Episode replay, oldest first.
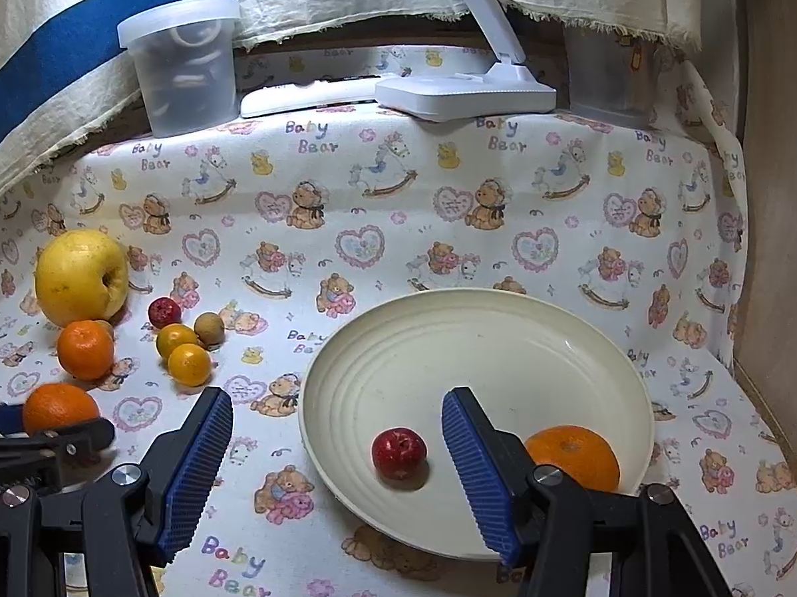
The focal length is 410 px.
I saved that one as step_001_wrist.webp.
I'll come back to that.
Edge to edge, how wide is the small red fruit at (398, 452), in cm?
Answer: 2.6 cm.
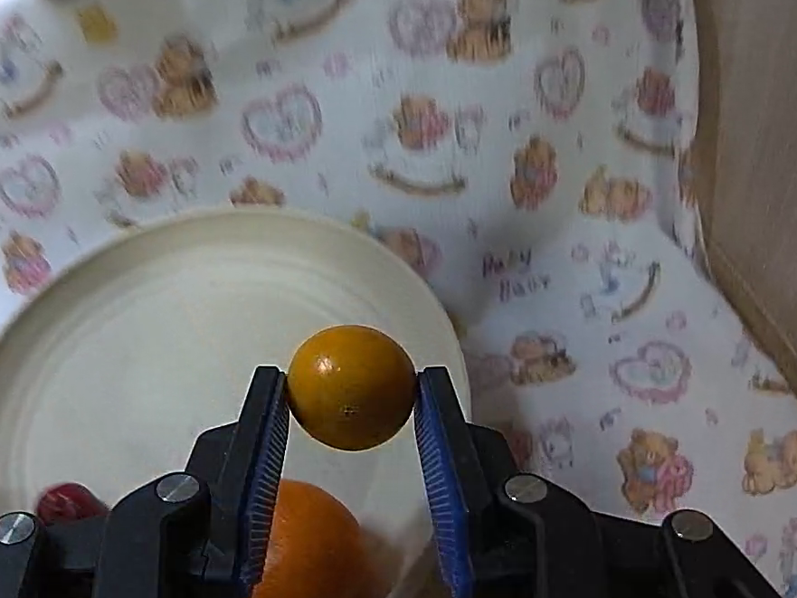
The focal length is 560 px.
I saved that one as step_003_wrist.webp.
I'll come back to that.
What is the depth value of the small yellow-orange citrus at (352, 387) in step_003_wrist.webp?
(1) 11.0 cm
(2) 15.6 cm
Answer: 1
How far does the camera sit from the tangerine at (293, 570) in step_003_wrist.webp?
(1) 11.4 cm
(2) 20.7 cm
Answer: 1
